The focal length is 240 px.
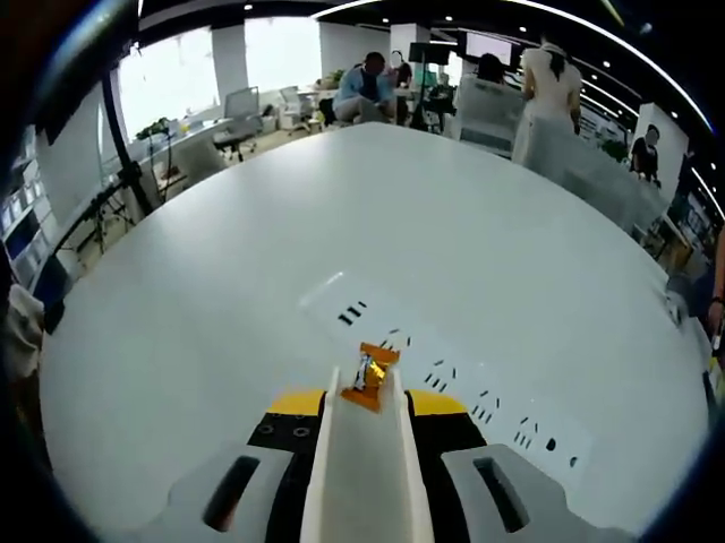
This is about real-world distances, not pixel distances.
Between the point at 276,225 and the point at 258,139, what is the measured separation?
423.5cm

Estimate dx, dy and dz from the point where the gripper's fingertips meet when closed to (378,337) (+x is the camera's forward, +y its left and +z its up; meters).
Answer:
(0.052, 0.002, 0.011)

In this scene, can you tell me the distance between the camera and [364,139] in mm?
531

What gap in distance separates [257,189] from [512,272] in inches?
15.46

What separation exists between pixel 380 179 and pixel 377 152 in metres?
0.15

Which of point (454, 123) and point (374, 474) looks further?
point (454, 123)

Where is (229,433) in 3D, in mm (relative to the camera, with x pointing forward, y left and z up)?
(123, 97, -109)

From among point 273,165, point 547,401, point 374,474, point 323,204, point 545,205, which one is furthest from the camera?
point 273,165

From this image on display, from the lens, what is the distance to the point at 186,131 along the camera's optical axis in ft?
4.36

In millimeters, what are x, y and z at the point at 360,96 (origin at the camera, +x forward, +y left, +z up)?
(1569, 51, 1525)

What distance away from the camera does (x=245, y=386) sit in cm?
14.9

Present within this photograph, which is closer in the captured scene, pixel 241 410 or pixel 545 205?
pixel 241 410

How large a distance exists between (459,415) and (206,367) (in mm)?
186

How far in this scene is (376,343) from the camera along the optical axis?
176 millimetres

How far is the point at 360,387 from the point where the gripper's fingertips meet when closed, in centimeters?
2.7

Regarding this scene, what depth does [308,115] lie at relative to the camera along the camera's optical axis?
3.30 meters

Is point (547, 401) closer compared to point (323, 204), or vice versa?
point (547, 401)

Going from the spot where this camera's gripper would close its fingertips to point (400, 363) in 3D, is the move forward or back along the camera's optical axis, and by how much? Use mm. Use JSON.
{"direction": "forward", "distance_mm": 37}

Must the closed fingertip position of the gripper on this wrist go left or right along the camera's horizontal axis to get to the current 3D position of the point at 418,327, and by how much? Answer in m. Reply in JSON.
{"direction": "right", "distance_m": 0.030}

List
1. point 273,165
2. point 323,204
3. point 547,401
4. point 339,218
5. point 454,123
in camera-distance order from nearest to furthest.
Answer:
point 547,401 < point 339,218 < point 323,204 < point 273,165 < point 454,123

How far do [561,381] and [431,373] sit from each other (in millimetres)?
123

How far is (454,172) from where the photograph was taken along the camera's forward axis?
39.6 centimetres

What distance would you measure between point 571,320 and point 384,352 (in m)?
0.20

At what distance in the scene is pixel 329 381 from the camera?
6.12 inches

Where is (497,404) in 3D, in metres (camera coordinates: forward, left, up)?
(0.138, -0.095, -0.090)

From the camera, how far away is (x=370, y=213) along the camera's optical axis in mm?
292

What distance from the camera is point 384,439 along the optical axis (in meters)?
0.13
